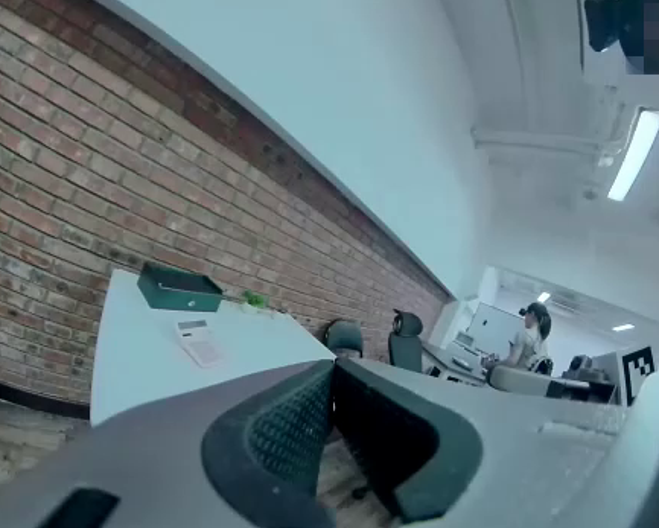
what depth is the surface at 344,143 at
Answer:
Measured from the camera, the surface at 344,143 is 36.7 in away.
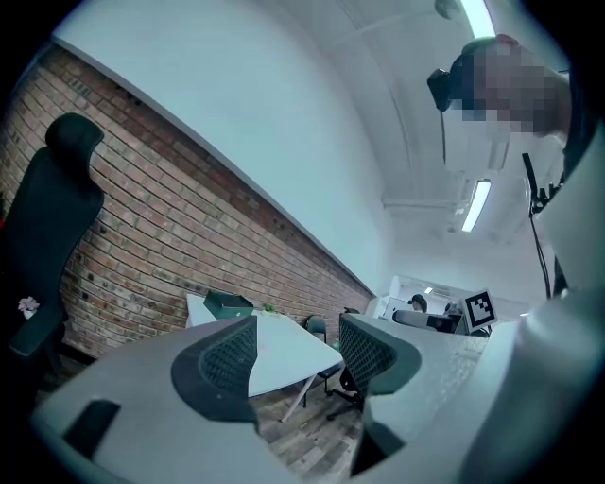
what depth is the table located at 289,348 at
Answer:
Measured from the camera, the table located at 289,348 is 26.4 in away.
